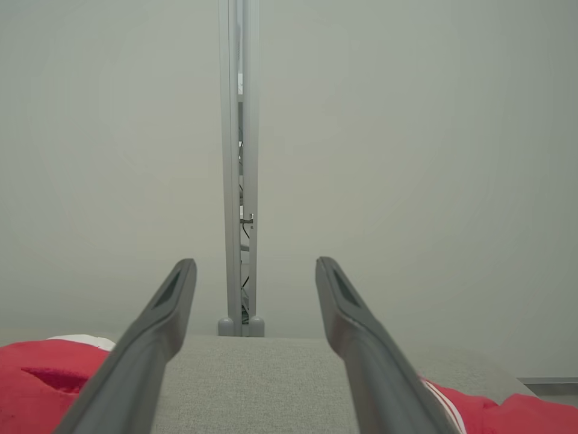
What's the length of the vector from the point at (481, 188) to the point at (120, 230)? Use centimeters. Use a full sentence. The real-world distance between the point at (481, 188) and the point at (120, 230) is approximately 82.3 centimeters.
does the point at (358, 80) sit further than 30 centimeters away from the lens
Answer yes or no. Yes
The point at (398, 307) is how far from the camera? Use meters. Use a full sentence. The point at (398, 307) sits 0.760 meters from the camera.
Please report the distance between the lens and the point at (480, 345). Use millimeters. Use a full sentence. The distance between the lens and the point at (480, 345) is 796 millimeters.
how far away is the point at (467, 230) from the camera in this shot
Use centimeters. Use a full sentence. Measured from the camera, the point at (467, 230) is 73.1 centimeters away.
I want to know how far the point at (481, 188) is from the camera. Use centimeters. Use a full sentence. Looking through the camera, the point at (481, 188) is about 71.2 centimeters away.
